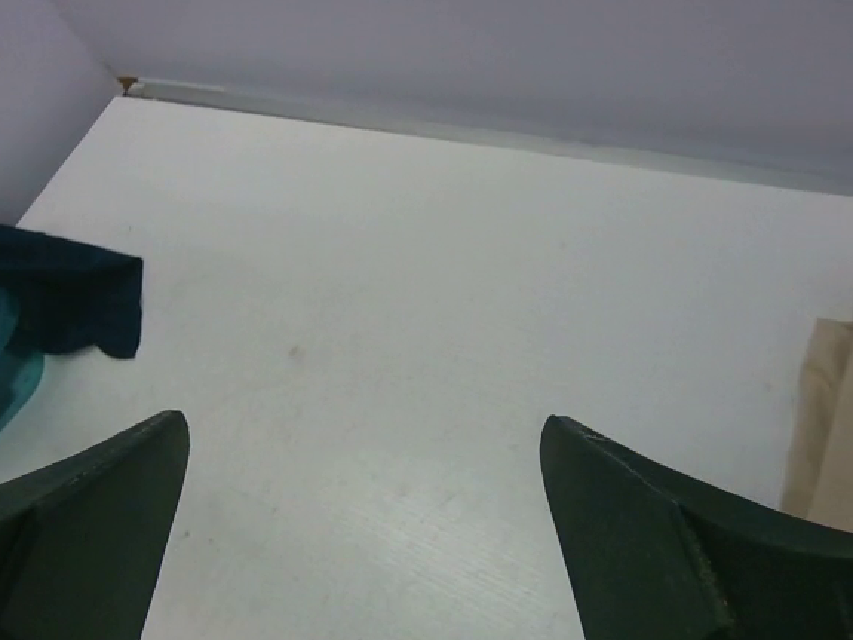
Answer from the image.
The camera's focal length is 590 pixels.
Sideways distance, fingertips to the cloth at (818, 489)? Reply in plain English.

Around 25 cm right.

What forward advance puts the fingertips level with the cloth at (818, 489)? Reply in plain English.

Around 7 cm forward.

